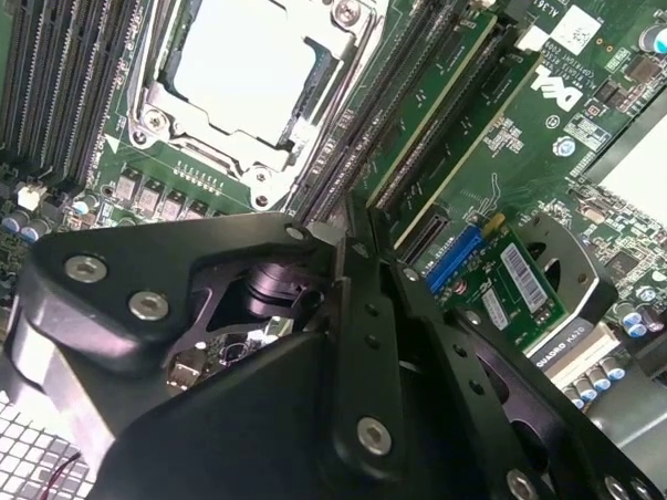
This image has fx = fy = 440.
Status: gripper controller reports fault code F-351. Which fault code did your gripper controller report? F-351
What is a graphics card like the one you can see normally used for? Producing images for a display.
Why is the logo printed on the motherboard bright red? It isn't red; the logo is white.
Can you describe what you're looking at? I see a computer motherboard with a processor, memory slots and a graphics card, partly blocked by a black gripper in front.
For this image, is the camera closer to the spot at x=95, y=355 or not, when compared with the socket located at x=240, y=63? Yes.
